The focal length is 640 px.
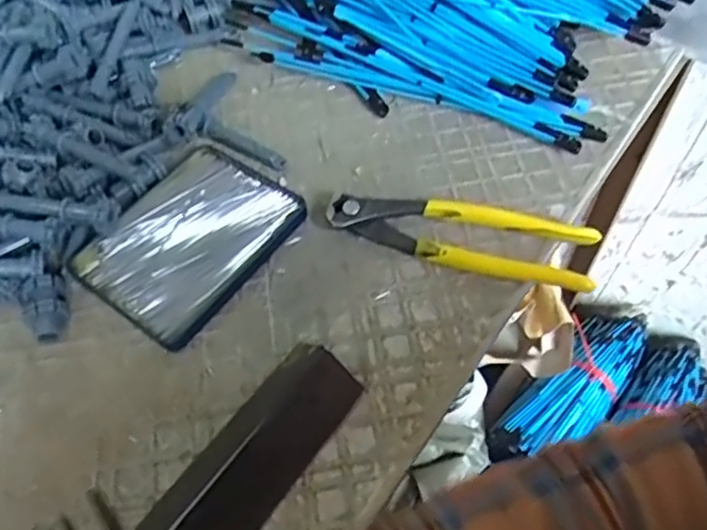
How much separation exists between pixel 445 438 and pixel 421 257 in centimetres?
60.3

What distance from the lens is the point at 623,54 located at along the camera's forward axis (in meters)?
0.49

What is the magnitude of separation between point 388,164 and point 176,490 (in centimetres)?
24.6

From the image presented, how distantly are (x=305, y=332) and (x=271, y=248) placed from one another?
0.212ft

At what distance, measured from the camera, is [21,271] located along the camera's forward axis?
382 millimetres

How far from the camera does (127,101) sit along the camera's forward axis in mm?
466

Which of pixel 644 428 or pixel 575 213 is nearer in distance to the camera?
pixel 644 428

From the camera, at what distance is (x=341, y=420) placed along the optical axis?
0.34 metres

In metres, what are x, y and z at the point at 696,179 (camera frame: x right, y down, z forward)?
(0.422, -0.105, 0.793)

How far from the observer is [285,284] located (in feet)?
1.30

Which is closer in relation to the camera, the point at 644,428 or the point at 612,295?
the point at 644,428

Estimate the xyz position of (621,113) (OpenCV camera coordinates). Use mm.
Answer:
(191, -108, 458)

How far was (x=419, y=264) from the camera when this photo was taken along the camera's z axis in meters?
0.40

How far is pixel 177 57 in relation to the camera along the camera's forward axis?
0.51 metres

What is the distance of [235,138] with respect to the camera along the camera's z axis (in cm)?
45.5

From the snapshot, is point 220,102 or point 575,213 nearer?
point 575,213

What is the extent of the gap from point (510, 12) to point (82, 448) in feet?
1.30

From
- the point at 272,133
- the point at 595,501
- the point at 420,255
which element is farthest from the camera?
the point at 272,133

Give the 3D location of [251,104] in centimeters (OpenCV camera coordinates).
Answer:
(-7.7, -12.1, 48.4)

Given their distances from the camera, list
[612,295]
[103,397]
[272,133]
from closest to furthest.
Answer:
[103,397]
[272,133]
[612,295]

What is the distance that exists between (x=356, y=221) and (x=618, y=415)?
2.299 feet

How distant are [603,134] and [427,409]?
236mm

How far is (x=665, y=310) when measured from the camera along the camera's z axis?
99.3 cm
